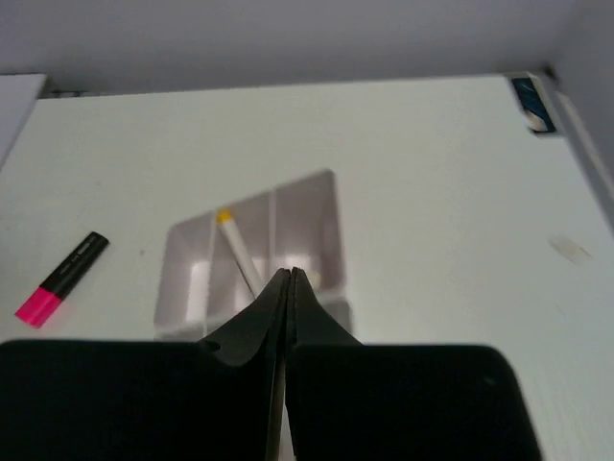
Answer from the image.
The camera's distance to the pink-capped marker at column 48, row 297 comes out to thirty-six centimetres.
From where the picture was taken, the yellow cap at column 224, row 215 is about thirty centimetres away.
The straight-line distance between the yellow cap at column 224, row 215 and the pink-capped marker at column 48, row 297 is twenty-one centimetres.
